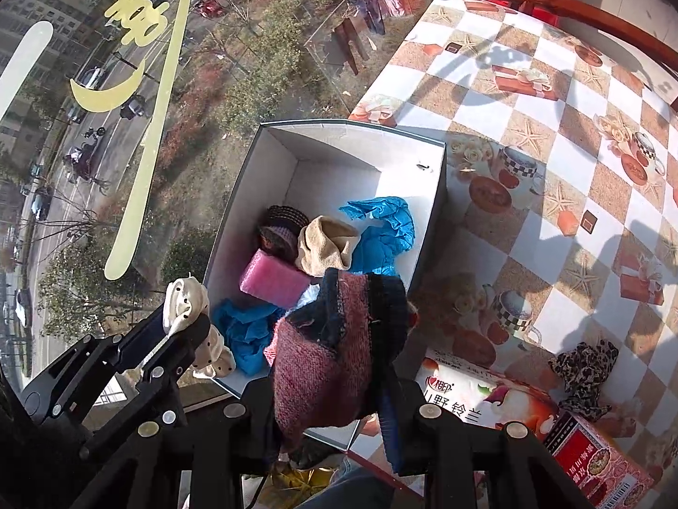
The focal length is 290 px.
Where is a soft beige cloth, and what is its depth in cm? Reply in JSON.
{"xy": [326, 242], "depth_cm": 28.1}
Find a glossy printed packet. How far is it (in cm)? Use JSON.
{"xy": [519, 412], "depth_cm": 20.5}
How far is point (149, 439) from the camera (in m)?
0.059
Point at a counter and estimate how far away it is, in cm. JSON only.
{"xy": [542, 223], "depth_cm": 26.4}
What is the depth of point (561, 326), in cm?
24.8
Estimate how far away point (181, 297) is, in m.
0.145
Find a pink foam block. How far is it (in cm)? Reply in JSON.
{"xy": [274, 280], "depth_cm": 30.6}
